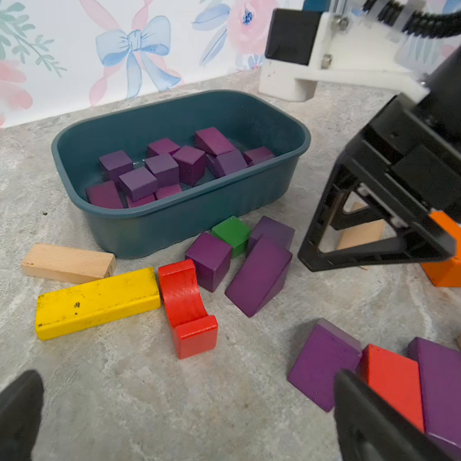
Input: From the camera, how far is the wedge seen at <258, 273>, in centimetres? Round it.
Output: approximately 23 centimetres
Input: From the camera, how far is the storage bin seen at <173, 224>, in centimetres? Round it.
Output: approximately 26 centimetres
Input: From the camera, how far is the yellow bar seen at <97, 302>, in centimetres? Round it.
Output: approximately 22 centimetres
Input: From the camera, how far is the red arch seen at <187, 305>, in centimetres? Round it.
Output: approximately 22 centimetres
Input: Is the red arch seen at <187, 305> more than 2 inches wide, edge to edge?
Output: no
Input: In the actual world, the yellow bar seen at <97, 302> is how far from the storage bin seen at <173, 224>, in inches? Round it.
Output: approximately 3 inches
